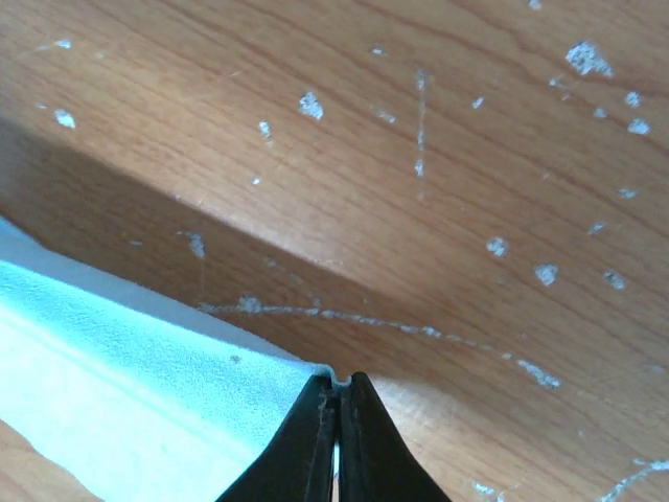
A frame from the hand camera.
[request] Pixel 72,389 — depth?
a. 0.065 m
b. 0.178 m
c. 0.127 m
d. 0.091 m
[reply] c.
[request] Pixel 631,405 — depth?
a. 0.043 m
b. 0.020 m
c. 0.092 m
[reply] c.
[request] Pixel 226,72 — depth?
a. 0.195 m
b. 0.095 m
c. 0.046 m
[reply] b.
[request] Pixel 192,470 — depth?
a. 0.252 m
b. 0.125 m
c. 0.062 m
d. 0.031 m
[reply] b.
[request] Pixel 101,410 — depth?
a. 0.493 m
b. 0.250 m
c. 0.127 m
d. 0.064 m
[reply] c.
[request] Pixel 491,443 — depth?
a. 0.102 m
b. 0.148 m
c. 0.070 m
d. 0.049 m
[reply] a.
